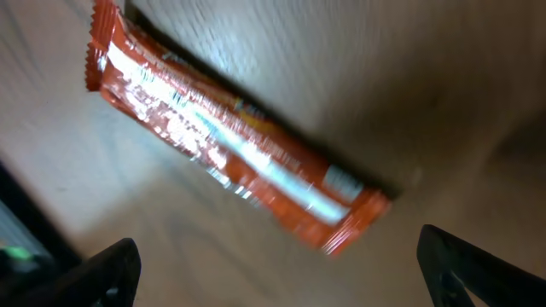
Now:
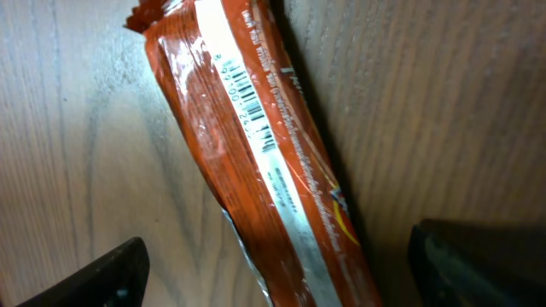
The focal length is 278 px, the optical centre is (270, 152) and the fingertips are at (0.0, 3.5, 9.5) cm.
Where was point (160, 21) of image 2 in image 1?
[102, 77]
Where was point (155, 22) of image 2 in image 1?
[101, 80]
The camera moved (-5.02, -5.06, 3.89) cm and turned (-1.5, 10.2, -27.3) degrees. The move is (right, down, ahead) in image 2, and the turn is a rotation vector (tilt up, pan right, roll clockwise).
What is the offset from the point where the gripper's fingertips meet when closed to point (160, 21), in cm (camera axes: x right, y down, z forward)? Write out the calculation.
Same point in image 1: (102, 77)
Lens distortion: small
Without the rotation = (102, 77) rotated by (1.5, -10.2, 27.3) degrees = (91, -31)
Disparity in x = 91 − 160 = -69 px
Pixels from centre = 91 − 270 = -179 px
Depth = (focal length × move right − pixels from centre × move ahead) / disparity = (278 × (-5.02) − (-179) × 3.89) / (-69) = (-1395.56 − (-696.31)) / (-69) = -699.25 / (-69) = 10.1 cm
Right of the camera = (x − centre x) × depth / focal length = (160 − 270) × 10.1 / 278 = -4.0 cm
Down from the camera = (y − centre y) × depth / focal length = (21 − 152) × 10.1 / 278 = -4.8 cm
From the fingertips = (right, down, depth) − fingertips = (-4.0, -4.8, 10.1) − (0.0, 3.5, 9.5) = (-4.0, -8.3, 0.6) cm
Is that point where the fingertips would close? no
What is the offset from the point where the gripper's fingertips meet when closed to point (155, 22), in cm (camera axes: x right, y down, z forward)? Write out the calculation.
Same point in image 1: (101, 80)
Lens distortion: small
Without the rotation = (101, 80) rotated by (1.5, -10.2, 27.3) degrees = (88, -29)
Disparity in x = 88 − 155 = -67 px
Pixels from centre = 88 − 270 = -182 px
Depth = (focal length × move right − pixels from centre × move ahead) / disparity = (278 × (-5.02) − (-182) × 3.89) / (-67) = (-1395.56 − (-707.98)) / (-67) = -687.58 / (-67) = 10.3 cm
Right of the camera = (x − centre x) × depth / focal length = (155 − 270) × 10.3 / 278 = -4.3 cm
Down from the camera = (y − centre y) × depth / focal length = (22 − 152) × 10.3 / 278 = -4.8 cm
From the fingertips = (right, down, depth) − fingertips = (-4.3, -4.8, 10.3) − (0.0, 3.5, 9.5) = (-4.3, -8.3, 0.8) cm
Is that point where the fingertips would close? no
